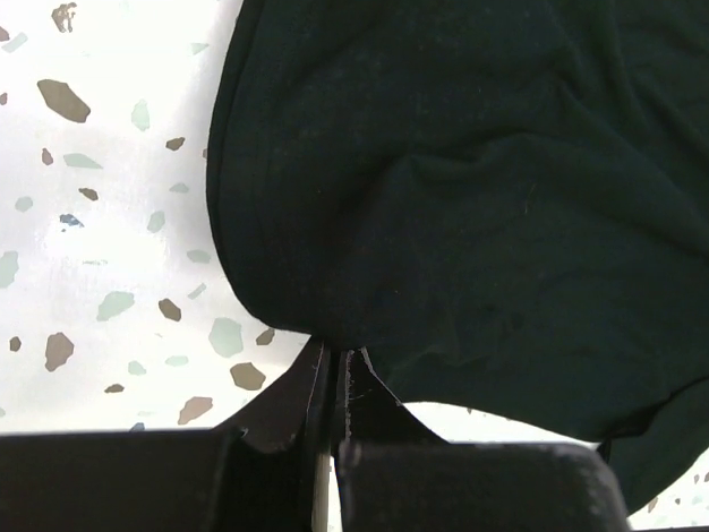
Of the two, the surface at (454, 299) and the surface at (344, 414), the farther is the surface at (454, 299).
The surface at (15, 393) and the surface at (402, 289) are 20.0 centimeters apart.
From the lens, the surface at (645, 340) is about 32.4 centimeters away.
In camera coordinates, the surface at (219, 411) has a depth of 25.1 centimeters.
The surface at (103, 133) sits 19.8 centimeters from the camera.
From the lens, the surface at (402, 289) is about 24.1 centimeters away.
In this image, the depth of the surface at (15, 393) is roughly 21.7 centimeters.
